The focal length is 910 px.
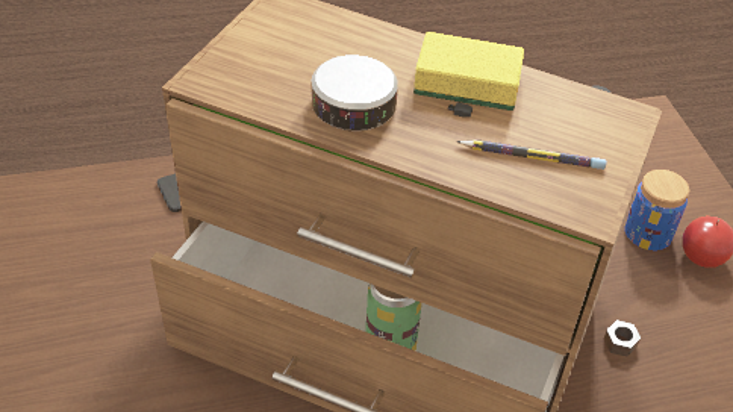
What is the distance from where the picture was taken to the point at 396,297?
101.4 cm

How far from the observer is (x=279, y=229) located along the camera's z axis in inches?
38.87

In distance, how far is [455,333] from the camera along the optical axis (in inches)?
44.99

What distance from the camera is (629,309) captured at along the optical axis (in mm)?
1191

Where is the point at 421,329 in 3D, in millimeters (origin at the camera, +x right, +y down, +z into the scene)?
(70, 156, 1146)

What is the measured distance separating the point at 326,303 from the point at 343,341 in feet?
0.708

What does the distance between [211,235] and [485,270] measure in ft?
1.225

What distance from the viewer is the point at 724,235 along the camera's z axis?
1.205 metres

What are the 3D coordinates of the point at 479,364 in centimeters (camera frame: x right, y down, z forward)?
(13.9, 19.6, 111.1)

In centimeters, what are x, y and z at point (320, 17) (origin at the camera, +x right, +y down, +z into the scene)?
(-5.1, -21.2, 103.8)

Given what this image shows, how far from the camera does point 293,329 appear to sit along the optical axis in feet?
3.225

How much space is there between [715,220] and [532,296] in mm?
472

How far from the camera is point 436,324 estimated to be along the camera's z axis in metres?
1.152

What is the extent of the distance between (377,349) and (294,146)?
22.5 centimetres

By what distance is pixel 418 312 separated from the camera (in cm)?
104.9

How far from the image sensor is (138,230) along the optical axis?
4.140ft
